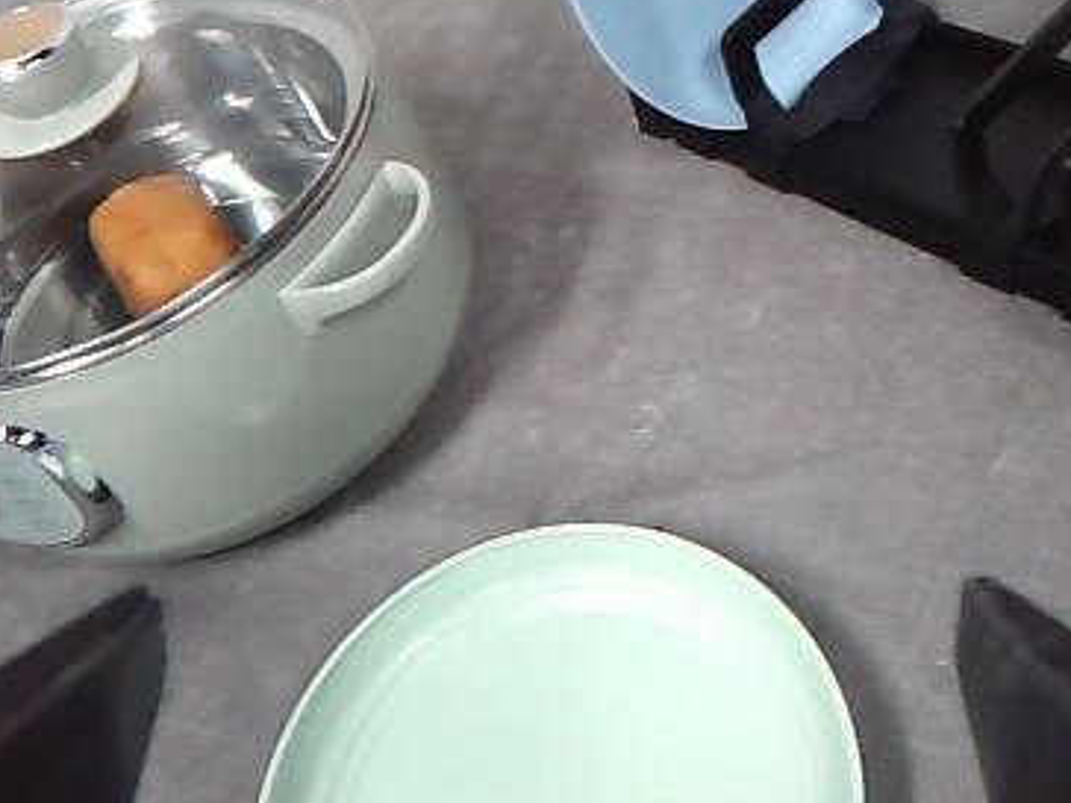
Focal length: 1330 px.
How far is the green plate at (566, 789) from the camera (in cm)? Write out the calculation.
Real size: about 19.8 cm
Edge pixels: (269, 770), (860, 770)
Apparent size = 860 - 269 = 591 px
Depth = focal length * real size / apparent size = 1330 * 19.8 / 591 = 44.6 cm
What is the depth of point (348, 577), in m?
0.535
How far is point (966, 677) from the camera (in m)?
0.123
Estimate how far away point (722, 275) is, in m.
0.588
